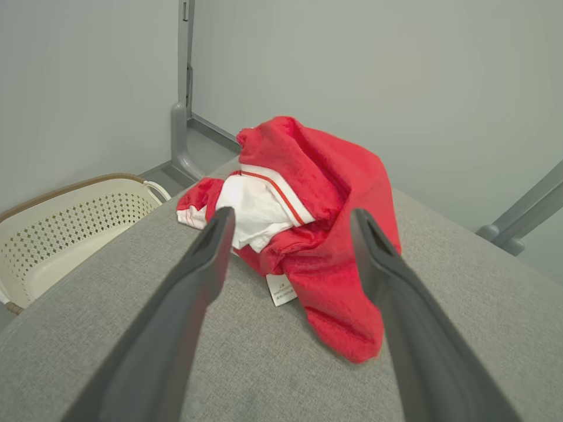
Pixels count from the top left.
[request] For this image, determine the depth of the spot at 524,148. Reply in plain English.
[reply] That's 58.1 cm.
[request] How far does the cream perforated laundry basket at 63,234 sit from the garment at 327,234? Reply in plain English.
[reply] I'd say 60.4 cm.
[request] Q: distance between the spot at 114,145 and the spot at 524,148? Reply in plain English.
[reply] I'd say 86.4 cm.
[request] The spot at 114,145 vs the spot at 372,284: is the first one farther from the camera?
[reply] yes
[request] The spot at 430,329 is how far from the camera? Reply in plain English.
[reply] That's 6.3 cm.
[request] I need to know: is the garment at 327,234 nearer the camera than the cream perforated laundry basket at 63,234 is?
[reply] yes
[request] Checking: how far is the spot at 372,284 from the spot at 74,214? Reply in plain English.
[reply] It's about 66.5 cm.
